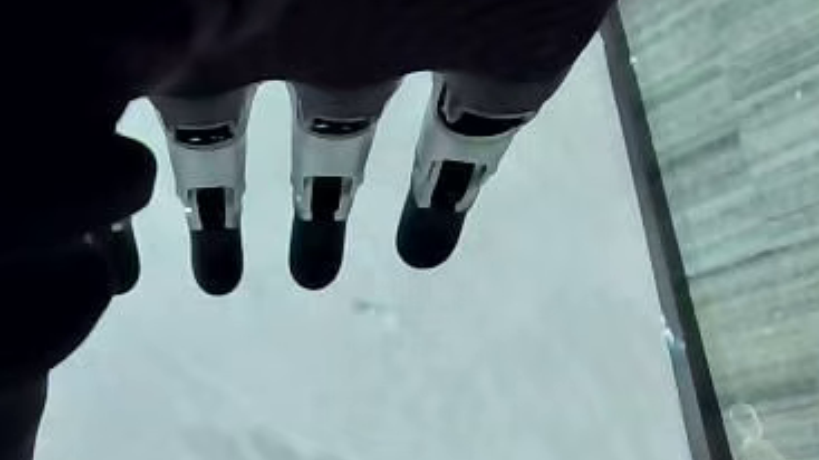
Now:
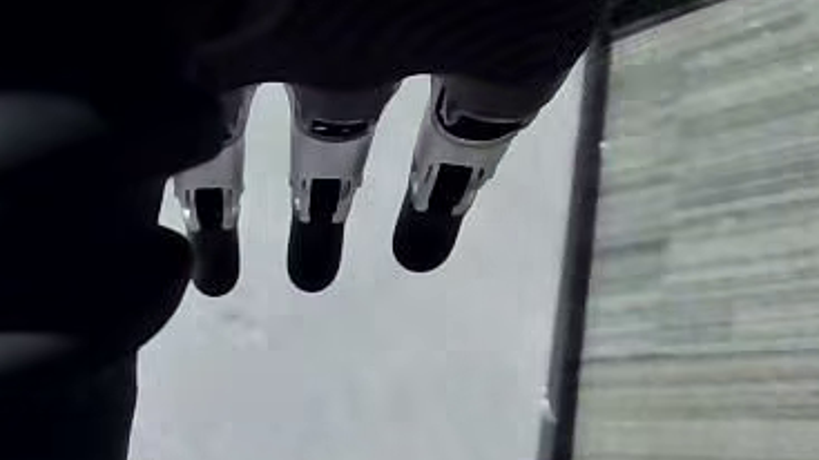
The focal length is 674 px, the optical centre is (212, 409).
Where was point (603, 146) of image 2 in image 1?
[635, 61]
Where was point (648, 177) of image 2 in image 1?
[694, 77]
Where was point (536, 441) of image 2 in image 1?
[672, 372]
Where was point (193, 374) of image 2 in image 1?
[337, 376]
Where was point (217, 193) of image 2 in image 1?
on the gripper
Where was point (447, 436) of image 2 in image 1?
[591, 388]
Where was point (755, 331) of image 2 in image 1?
out of view
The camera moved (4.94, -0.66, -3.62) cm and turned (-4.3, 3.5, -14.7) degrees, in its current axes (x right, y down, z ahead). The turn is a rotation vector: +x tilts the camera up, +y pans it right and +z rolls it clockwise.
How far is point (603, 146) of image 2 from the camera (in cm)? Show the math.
Same point in image 1: (635, 61)
Lens distortion: small
Without the rotation = (635, 61) rotated by (4.3, -3.5, 14.7) degrees = (673, 126)
Parallax in x = 673 - 603 = 70 px
Pixels from centre = 673 - 212 = 461 px
Depth = (focal length · move right - pixels from centre · move ahead) / parallax = (674 · 4.94 - 461 · (-3.62)) / 70 = (3329.56 - (-1668.82)) / 70 = 4998.38 / 70 = 71.4 cm
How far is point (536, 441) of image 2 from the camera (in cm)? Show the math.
Same point in image 1: (672, 372)
Lens distortion: small
Without the rotation = (672, 372) rotated by (4.3, -3.5, 14.7) degrees = (615, 433)
Parallax in x = 615 - 536 = 79 px
Pixels from centre = 615 - 212 = 403 px
Depth = (focal length · move right - pixels from centre · move ahead) / parallax = (674 · 4.94 - 403 · (-3.62)) / 79 = (3329.56 - (-1458.86)) / 79 = 4788.42 / 79 = 60.6 cm
